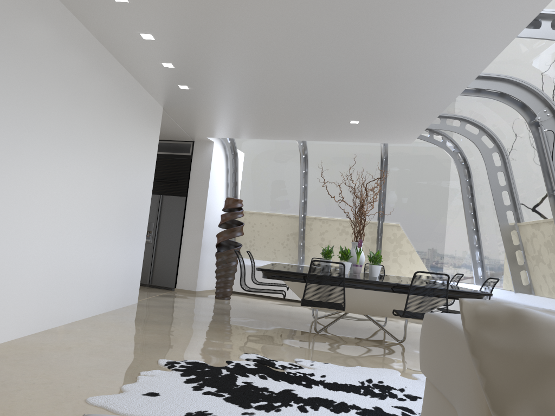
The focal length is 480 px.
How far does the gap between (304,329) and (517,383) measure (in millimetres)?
5714

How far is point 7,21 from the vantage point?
11.5ft

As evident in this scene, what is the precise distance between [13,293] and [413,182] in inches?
277

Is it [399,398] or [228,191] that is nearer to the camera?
[399,398]

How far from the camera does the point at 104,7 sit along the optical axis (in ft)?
13.7

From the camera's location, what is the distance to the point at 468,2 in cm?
350

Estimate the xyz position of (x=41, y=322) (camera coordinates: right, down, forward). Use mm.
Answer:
(-2153, 1046, 4385)

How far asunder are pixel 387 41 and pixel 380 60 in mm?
404

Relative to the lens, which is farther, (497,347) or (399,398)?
(399,398)

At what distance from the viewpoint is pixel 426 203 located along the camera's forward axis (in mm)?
9005

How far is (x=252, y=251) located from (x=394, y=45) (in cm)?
656

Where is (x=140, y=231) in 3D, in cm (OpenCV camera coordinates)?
(-193, 32, 677)

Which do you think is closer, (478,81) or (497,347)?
(497,347)

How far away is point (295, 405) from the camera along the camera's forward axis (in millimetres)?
3012

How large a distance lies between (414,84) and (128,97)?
11.0 feet

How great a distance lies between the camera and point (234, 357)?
4196 millimetres

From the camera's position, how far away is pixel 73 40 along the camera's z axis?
4.44 metres

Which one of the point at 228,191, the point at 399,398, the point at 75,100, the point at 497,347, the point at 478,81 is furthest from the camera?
the point at 228,191

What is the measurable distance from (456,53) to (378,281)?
234 centimetres

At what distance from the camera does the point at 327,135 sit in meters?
7.80

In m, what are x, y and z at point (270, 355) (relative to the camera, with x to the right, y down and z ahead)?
(-0.06, 1.36, 4.44)

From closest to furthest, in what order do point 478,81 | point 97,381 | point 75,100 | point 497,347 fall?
1. point 497,347
2. point 97,381
3. point 75,100
4. point 478,81

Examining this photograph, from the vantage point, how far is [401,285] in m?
5.00
